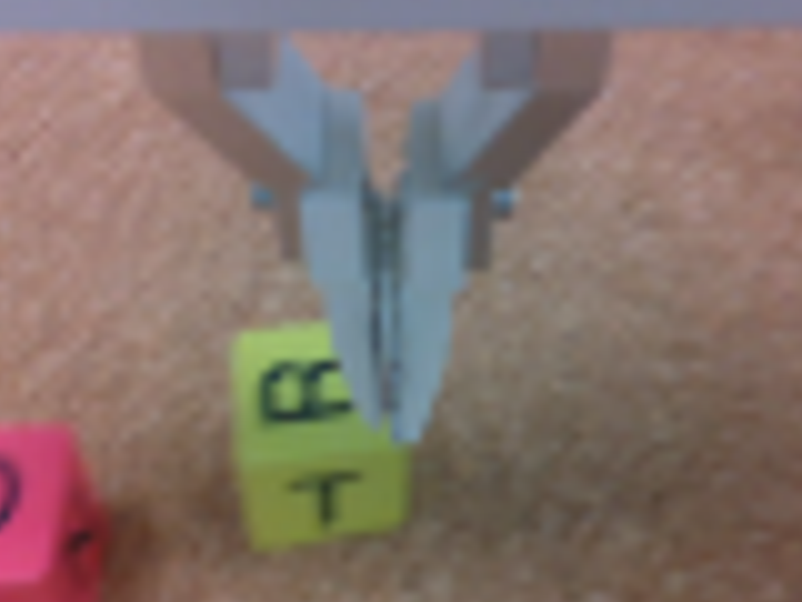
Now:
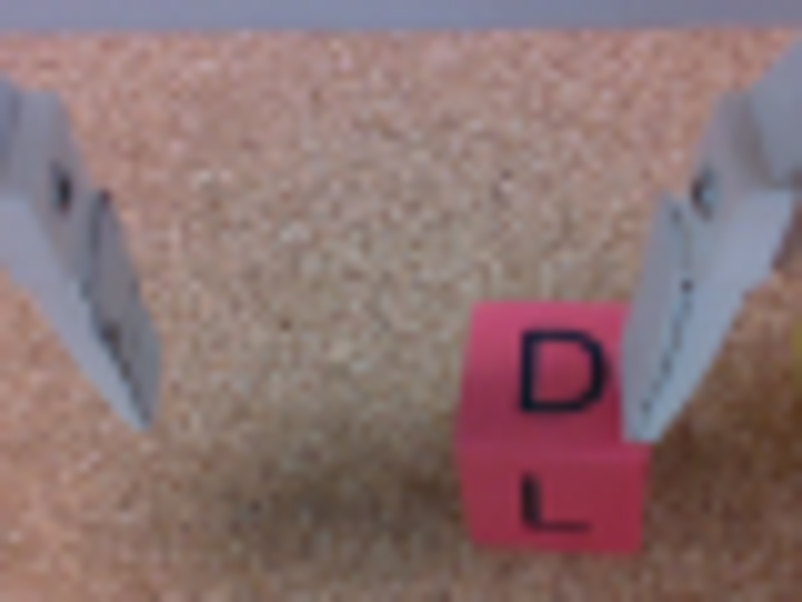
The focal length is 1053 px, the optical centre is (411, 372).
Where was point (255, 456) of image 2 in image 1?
out of view
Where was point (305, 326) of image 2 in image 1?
out of view
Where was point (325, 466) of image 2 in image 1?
out of view
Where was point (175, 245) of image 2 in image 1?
out of view
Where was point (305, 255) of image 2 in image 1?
out of view
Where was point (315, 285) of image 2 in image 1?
out of view
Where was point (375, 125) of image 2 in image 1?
out of view
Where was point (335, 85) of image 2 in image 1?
out of view
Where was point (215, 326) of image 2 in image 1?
out of view
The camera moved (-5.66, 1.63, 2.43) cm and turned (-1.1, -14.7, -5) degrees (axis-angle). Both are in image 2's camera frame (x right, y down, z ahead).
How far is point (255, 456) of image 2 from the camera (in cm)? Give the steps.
Match in image 1: out of view, so can't triangulate
Depth by eye ≈ 23.4 cm
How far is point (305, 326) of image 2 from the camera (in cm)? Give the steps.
Match in image 1: out of view, so can't triangulate
Depth by eye ≈ 25.4 cm
